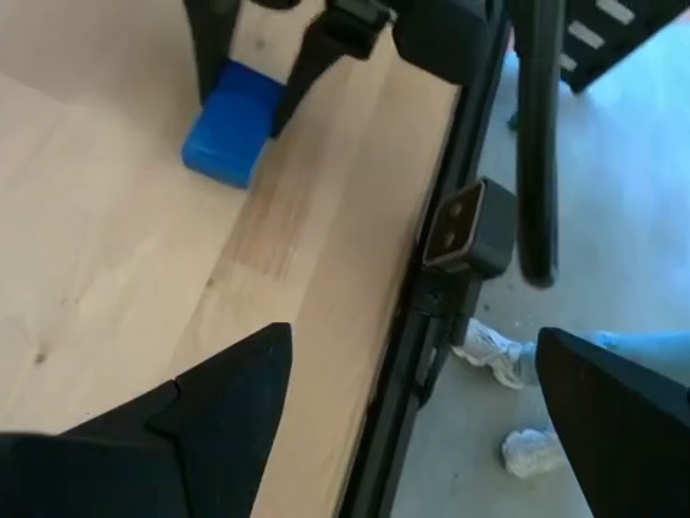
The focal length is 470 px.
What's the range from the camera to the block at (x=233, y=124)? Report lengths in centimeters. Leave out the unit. 24.2
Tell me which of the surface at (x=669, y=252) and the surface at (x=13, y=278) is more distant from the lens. surface at (x=669, y=252)
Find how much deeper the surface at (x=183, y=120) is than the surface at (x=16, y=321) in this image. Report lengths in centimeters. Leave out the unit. 4.8
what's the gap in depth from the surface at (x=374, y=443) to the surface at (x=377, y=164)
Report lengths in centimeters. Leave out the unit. 4.9
